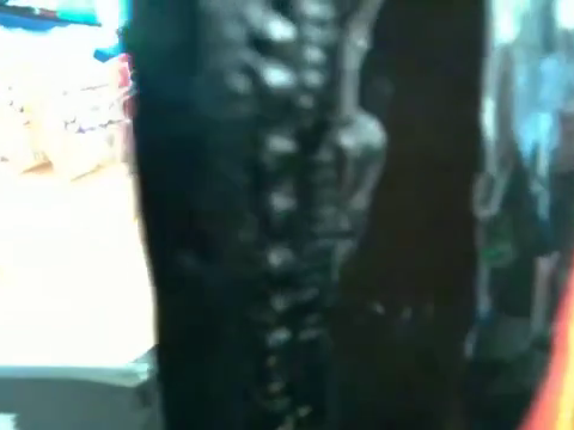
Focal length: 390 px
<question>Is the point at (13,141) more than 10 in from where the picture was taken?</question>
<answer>yes</answer>
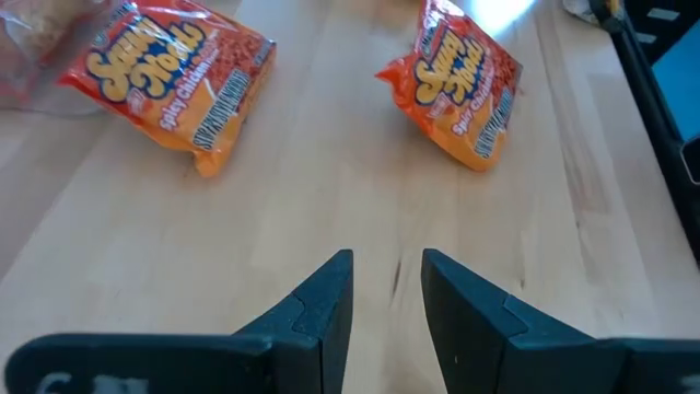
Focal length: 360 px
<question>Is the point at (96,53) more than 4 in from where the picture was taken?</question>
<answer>yes</answer>
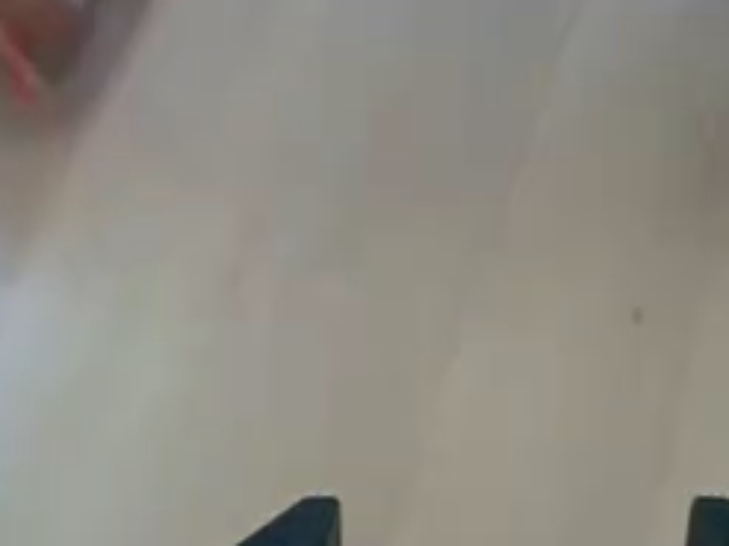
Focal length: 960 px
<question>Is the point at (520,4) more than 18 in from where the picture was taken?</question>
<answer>no</answer>
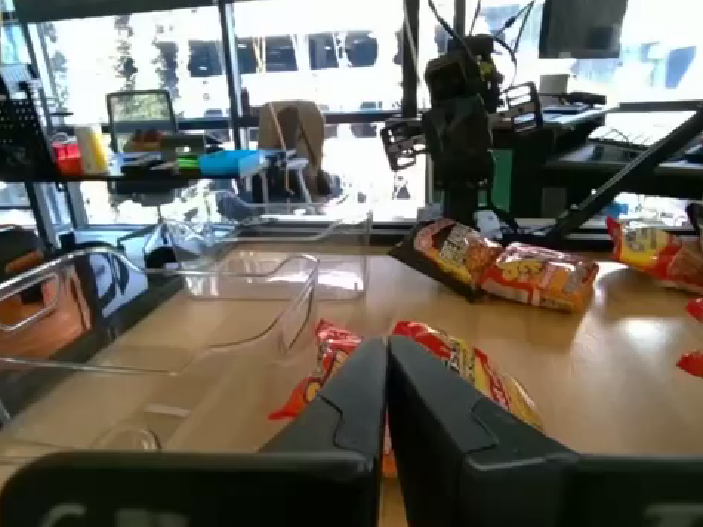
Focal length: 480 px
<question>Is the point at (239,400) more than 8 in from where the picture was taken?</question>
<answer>yes</answer>
